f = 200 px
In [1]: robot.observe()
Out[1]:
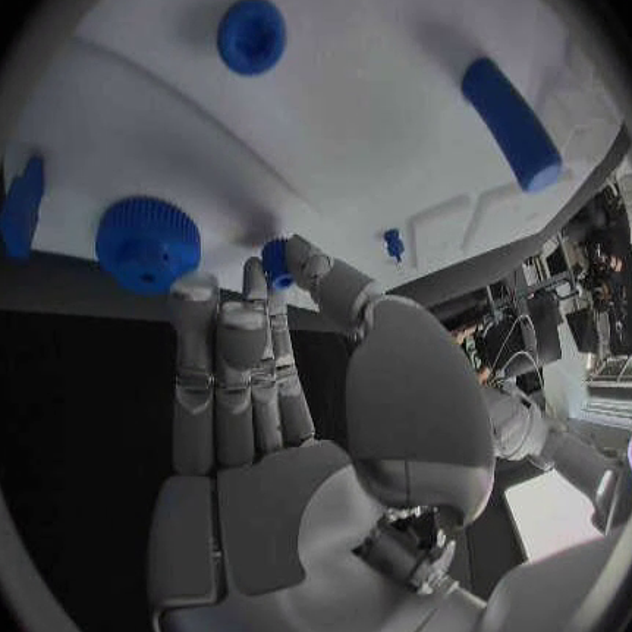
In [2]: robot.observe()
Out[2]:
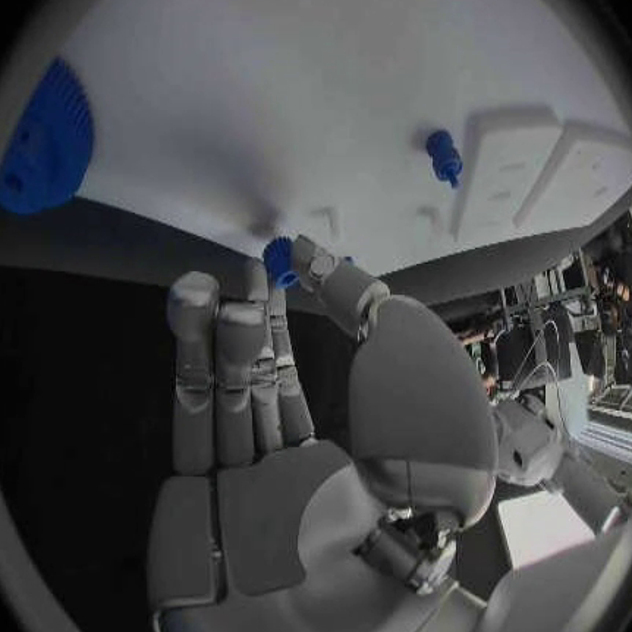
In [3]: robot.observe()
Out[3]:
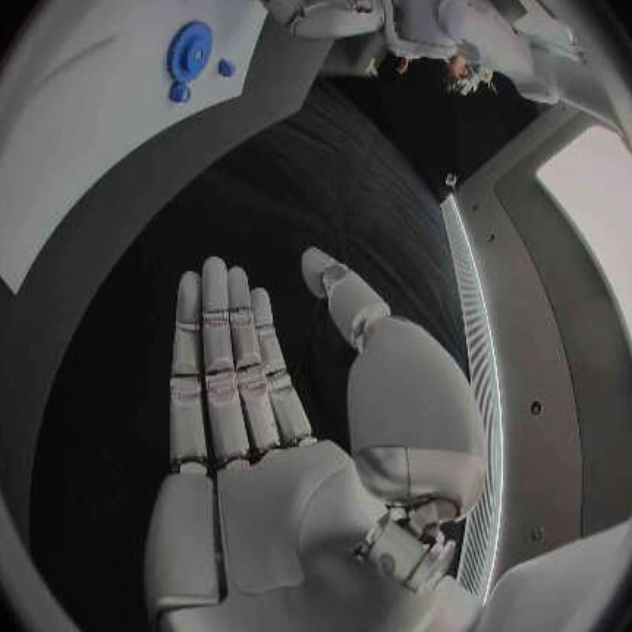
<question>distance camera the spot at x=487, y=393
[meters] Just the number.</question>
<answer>1.072</answer>
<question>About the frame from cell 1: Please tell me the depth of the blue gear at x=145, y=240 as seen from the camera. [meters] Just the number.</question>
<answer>0.071</answer>
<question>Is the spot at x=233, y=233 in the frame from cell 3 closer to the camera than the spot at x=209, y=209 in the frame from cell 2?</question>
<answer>no</answer>
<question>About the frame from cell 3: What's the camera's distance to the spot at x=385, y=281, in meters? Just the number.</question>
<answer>1.000</answer>
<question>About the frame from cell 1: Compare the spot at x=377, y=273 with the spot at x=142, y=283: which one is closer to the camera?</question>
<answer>spot at x=142, y=283</answer>
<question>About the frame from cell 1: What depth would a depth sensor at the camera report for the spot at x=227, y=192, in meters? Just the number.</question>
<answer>0.085</answer>
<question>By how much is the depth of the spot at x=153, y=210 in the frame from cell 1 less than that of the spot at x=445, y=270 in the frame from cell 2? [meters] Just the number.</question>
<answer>0.206</answer>
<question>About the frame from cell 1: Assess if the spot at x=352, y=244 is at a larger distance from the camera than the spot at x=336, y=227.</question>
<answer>yes</answer>
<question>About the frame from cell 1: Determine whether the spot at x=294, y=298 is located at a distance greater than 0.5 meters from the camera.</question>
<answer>no</answer>
